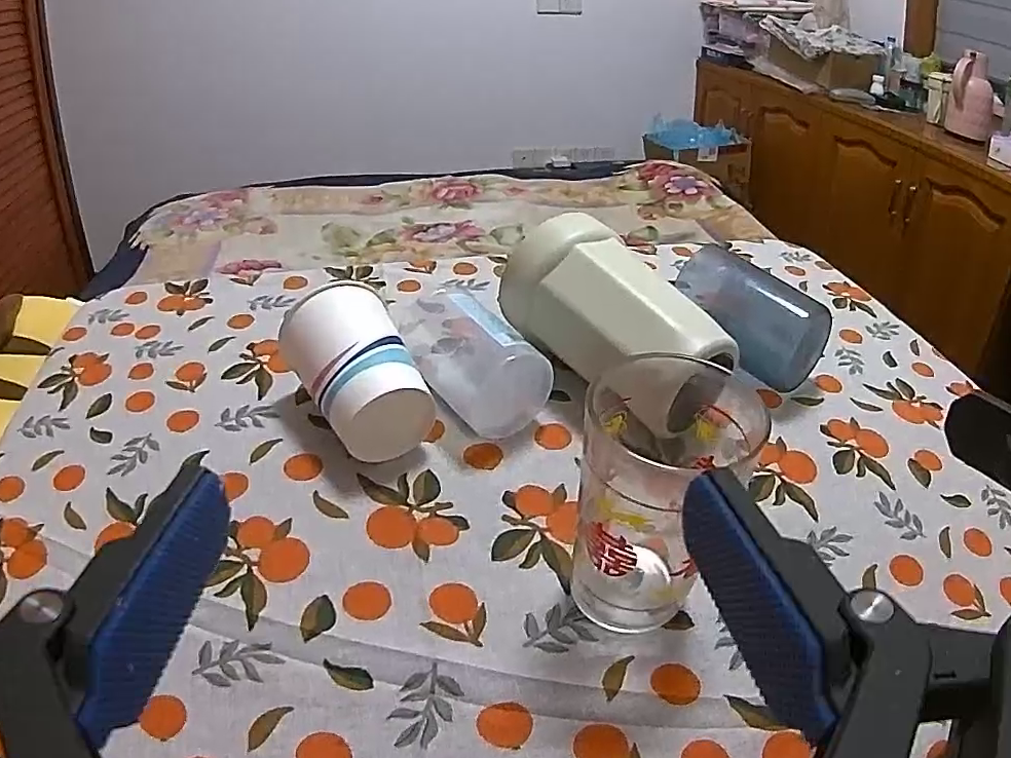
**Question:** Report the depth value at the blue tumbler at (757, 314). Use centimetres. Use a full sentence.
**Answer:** The depth of the blue tumbler at (757, 314) is 36.4 centimetres.

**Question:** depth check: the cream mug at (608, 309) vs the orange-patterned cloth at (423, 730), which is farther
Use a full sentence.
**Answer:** Looking at the cream mug at (608, 309) and the orange-patterned cloth at (423, 730), the one further back is the cream mug.

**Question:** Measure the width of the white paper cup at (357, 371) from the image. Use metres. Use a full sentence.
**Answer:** The width across the white paper cup at (357, 371) works out to 0.056 metres.

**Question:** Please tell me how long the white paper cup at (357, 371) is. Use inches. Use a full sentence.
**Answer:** Tip to tip, the white paper cup at (357, 371) measures about 4.1 inches.

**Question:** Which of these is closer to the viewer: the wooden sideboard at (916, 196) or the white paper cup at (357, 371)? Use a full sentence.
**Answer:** Comparing the wooden sideboard at (916, 196) and the white paper cup at (357, 371), the smaller distance from the camera belongs to the white paper cup.

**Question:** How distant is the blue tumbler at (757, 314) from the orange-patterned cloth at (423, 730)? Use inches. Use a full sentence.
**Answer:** In the real scene, the orange-patterned cloth at (423, 730) and the blue tumbler at (757, 314) are separated by 11.9 inches, point to point.

